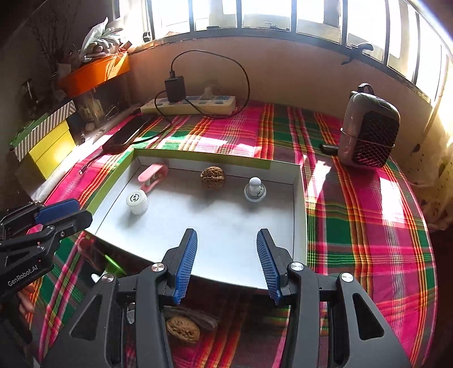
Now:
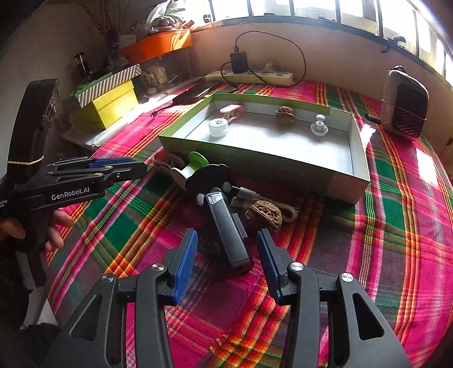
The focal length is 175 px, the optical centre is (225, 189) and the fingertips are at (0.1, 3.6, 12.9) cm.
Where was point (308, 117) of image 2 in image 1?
[243, 172]
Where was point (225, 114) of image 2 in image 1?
[144, 182]
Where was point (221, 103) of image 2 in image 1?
[144, 160]
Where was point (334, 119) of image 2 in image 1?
[276, 173]
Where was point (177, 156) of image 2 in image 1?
[98, 249]
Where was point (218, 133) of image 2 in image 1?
[137, 210]
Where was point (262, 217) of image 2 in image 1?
[176, 339]
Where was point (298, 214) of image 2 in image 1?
[219, 323]
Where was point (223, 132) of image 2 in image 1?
[141, 209]
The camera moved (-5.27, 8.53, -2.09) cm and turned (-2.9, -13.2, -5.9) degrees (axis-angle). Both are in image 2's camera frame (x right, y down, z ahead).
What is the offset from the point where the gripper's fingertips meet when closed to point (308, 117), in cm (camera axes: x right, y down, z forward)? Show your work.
In image 1: (243, 172)
Lens distortion: too large to triangulate
Estimated depth ~ 23.2 cm
Right of the camera ~ 13.0 cm
Down from the camera ~ -11.3 cm
Offset = (right, down, depth) - fingertips = (13.0, -11.3, 23.2) - (0.1, 3.6, 12.9) = (12.9, -14.9, 10.3) cm
Would the fingertips close on that exact spot? no
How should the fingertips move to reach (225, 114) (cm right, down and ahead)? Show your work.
In image 1: (144, 182)
Lens distortion: too large to triangulate
Estimated depth ~ 25.1 cm
Right of the camera ~ 0.0 cm
Down from the camera ~ -11.7 cm
Offset = (right, down, depth) - fingertips = (0.0, -11.7, 25.1) - (0.1, 3.6, 12.9) = (-0.1, -15.3, 12.2) cm
Would the fingertips close on that exact spot? no
